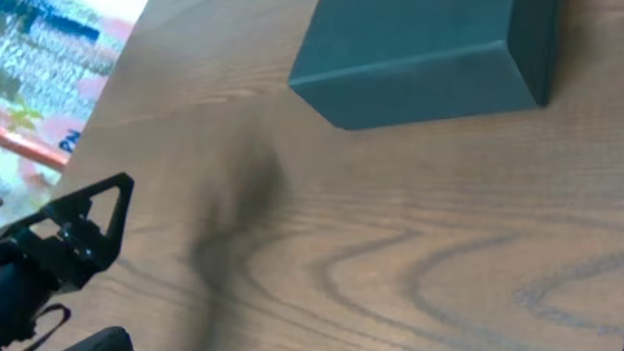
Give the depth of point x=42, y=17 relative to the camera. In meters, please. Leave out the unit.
1.214
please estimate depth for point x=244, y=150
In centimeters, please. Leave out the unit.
62.0
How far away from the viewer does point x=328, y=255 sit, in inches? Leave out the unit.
17.9
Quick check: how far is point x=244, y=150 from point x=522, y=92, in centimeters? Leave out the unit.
35.5
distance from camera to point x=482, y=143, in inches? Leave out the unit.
15.6
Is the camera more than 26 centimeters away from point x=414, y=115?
yes
